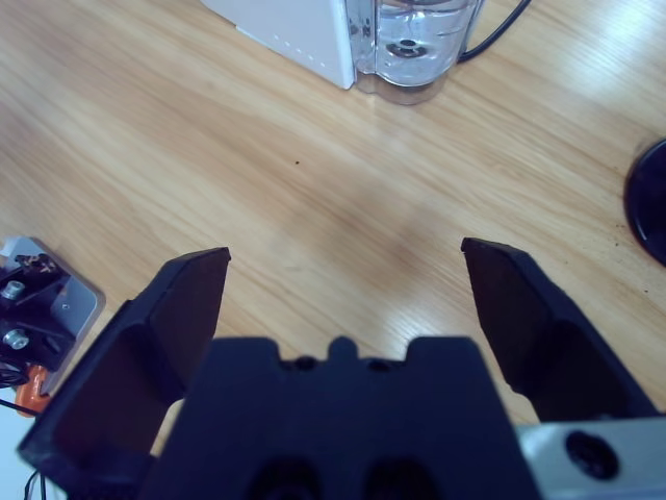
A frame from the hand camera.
Q1. is point (426, 284) behind point (116, 407) depth-wise
A1. Yes

Q2. How far does point (151, 59) sit from point (116, 407)?
A2. About 0.347 m apart.

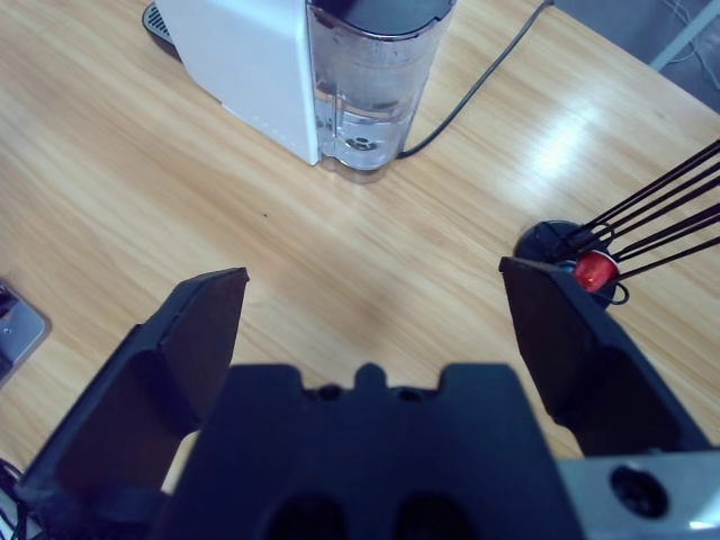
Q3. is point (464, 44) behind point (109, 285) depth-wise
A3. Yes

Q4. How far does point (455, 126) sit from point (464, 44)?
A4. About 0.129 m apart.

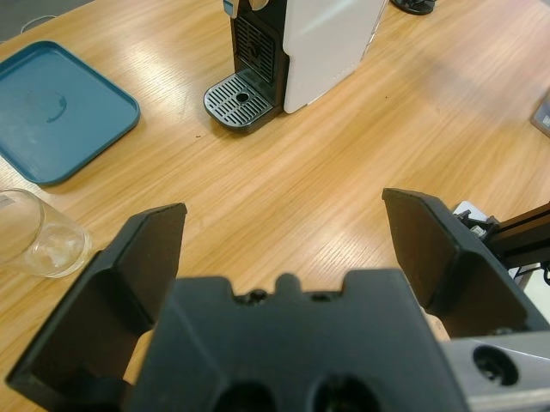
Q5. is point (436, 236) behind point (443, 53) depth-wise
A5. No

Q6. How far does point (443, 53) sit from point (308, 215)?
A6. About 0.454 m apart.

